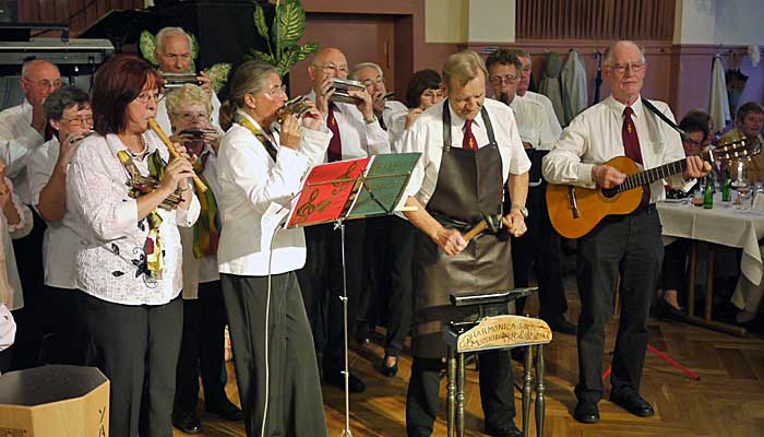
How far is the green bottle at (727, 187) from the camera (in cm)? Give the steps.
Endpoints: (727, 167), (725, 202)
True size ≈ 23.0 cm
Size in pixels = sqrt((727 - 725)^2 + (202 - 167)^2) = 35 px
Focal length ≈ 880 px
Distance from the camera = focal length * true size / size in pixels = 880 * 23.0 / 35 = 578.3 cm
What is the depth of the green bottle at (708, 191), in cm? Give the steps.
Endpoints: (708, 174), (707, 208)
True size ≈ 22.2 cm
Size in pixels = sqrt((708 - 707)^2 + (208 - 174)^2) = 34 px
Distance from the camera = focal length * true size / size in pixels = 880 * 22.2 / 34 = 574.6 cm
